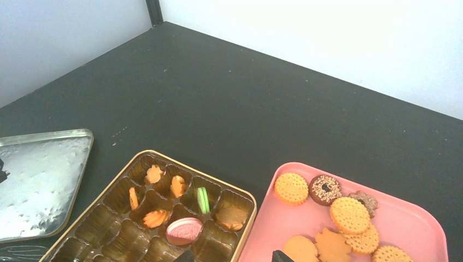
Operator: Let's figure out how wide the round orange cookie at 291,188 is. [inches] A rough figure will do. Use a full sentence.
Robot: From the image, the width of the round orange cookie at 291,188 is estimated at 2 in.
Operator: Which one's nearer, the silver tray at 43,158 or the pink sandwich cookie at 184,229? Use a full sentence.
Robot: The silver tray at 43,158 and the pink sandwich cookie at 184,229 differ in depth, and the closer of them is the pink sandwich cookie.
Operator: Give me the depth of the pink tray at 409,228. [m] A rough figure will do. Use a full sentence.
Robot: From the viewpoint of this photo, the pink tray at 409,228 is 0.30 m away.
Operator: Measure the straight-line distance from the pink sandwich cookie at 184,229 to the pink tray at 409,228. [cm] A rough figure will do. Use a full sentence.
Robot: The distance from the pink sandwich cookie at 184,229 to the pink tray at 409,228 is 29 cm.
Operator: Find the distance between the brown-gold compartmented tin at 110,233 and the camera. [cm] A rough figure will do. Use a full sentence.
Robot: Measured from the camera, the brown-gold compartmented tin at 110,233 is 29 cm away.
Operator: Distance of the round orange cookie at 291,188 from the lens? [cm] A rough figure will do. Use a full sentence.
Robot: The range from the camera to the round orange cookie at 291,188 is 34 cm.
